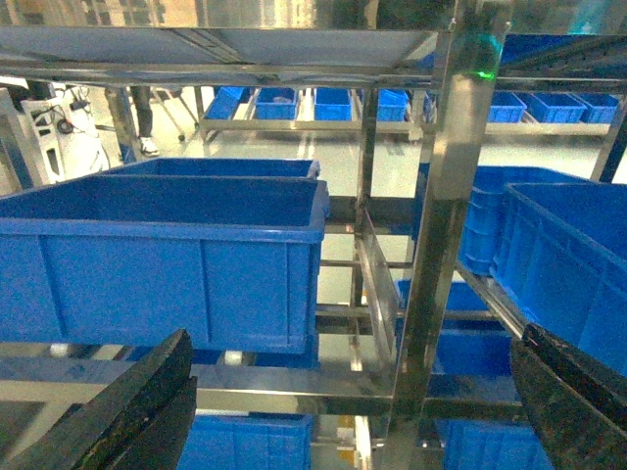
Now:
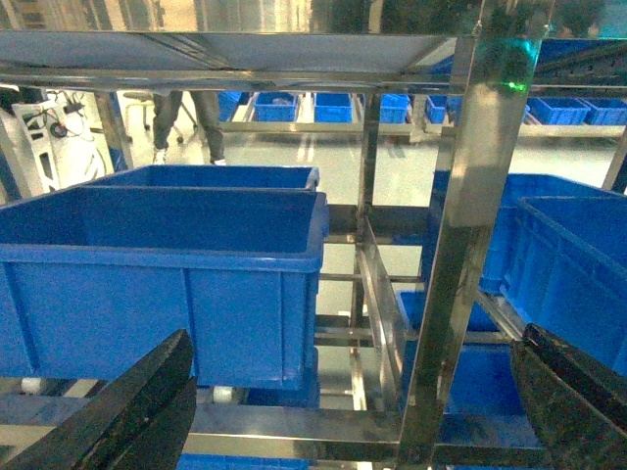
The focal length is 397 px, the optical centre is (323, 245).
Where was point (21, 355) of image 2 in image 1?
[51, 322]
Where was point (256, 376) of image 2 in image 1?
[263, 341]
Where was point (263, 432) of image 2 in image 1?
[269, 388]
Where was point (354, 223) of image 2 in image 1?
[353, 214]
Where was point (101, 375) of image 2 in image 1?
[122, 340]
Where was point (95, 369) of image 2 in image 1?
[117, 335]
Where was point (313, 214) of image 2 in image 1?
[315, 199]
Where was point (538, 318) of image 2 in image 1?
[522, 294]
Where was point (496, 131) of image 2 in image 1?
[470, 111]
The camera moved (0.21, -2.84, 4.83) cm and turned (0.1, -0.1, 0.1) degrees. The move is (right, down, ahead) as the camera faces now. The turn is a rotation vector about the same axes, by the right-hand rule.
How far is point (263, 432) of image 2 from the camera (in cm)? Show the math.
Same point in image 1: (269, 388)
Lens distortion: small
Without the rotation = (269, 388) rotated by (-0.1, 0.1, -0.1) degrees = (270, 389)
Shift in y = 389 − 432 = -43 px
Pixels from centre = 389 − 245 = 144 px
Depth = (focal length × move down − pixels from centre × move ahead) ÷ shift = (397 × (-2.84) − 144 × 4.83) ÷ (-43) = (-1127.48 − 695.52) ÷ (-43) = -1823 ÷ (-43) = 42.4 cm
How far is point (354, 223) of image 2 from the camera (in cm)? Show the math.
Same point in image 1: (353, 214)
Lens distortion: small
Without the rotation = (353, 214) rotated by (-0.1, 0.1, -0.1) degrees = (354, 215)
Shift in y = 215 − 223 = -8 px, too small to triangulate
Depth by eye ≈ 109.9 cm
